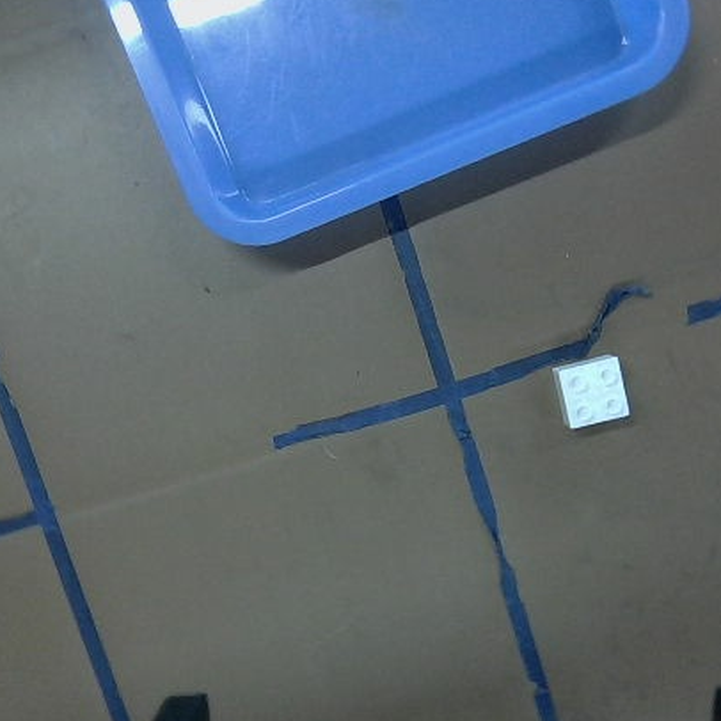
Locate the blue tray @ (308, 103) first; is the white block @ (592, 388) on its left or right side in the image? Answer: Right.
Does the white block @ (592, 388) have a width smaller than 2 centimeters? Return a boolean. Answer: False
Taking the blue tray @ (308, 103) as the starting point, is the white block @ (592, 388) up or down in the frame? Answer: Down.
